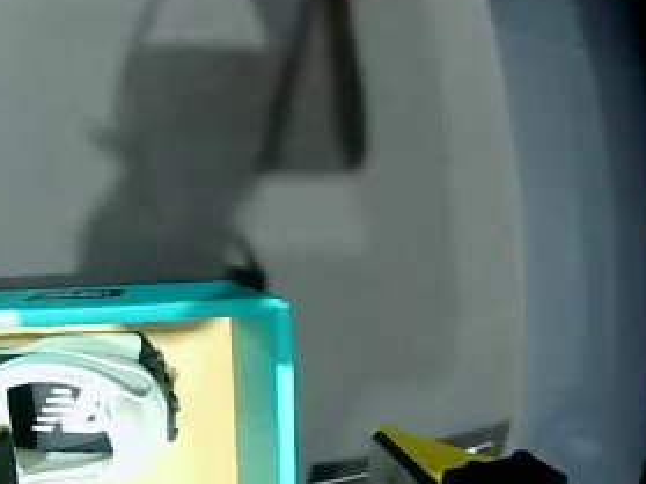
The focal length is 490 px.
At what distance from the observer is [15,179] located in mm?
308

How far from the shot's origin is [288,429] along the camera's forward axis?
23.2 centimetres

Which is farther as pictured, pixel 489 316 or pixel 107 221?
pixel 489 316

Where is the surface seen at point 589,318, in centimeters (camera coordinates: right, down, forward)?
(30.8, 8.1, 49.5)

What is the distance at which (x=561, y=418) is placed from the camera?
479mm

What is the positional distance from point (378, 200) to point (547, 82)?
26.5 centimetres

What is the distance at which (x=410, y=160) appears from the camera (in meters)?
0.41

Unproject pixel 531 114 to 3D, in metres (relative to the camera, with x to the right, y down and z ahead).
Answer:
(0.223, -0.131, 0.471)

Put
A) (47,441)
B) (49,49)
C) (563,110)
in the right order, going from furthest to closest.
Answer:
(563,110)
(49,49)
(47,441)

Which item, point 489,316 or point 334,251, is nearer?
point 334,251

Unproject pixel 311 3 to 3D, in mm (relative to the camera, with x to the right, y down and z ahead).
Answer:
(-2, -205, 391)

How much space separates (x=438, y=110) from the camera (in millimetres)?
428

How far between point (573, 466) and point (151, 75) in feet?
1.99

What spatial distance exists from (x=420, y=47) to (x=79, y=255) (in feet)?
1.13

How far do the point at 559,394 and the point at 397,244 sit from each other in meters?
0.27

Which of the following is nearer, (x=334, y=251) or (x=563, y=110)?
(x=334, y=251)

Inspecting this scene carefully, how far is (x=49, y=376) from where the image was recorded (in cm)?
23.4

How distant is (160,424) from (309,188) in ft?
0.69

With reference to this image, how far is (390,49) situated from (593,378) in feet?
1.39

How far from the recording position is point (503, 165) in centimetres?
45.1

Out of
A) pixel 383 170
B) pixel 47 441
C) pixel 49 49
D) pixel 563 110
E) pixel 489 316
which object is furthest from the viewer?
pixel 563 110

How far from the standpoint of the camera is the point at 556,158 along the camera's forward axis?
0.48 meters

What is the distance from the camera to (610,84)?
529mm
